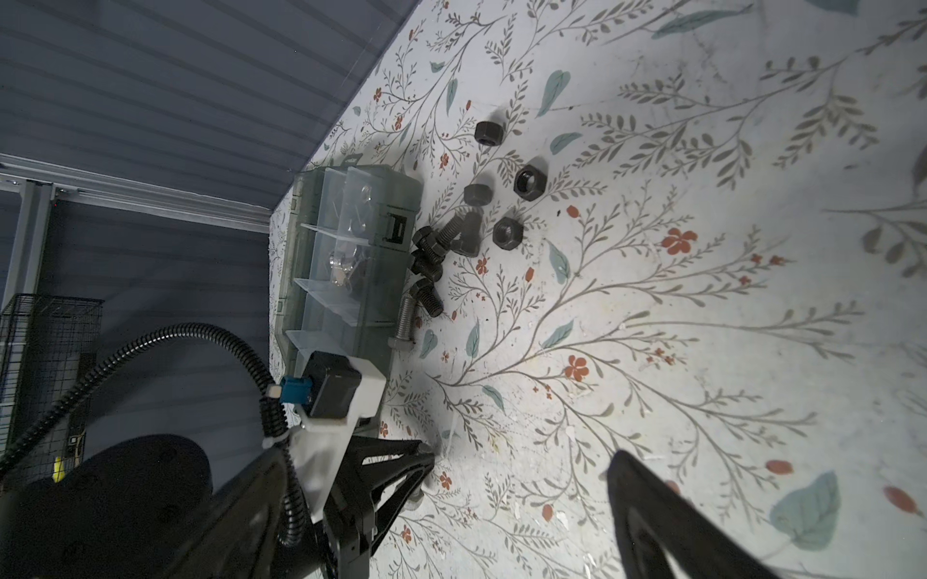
left or right of the gripper, the screw @ (400,342)? Tell me briefly.
=> Confirmed: left.
What is the remaining forward travel for the fingers to reach the screw @ (400,342) (mm)? Tell me briefly.
=> 202 mm or so.
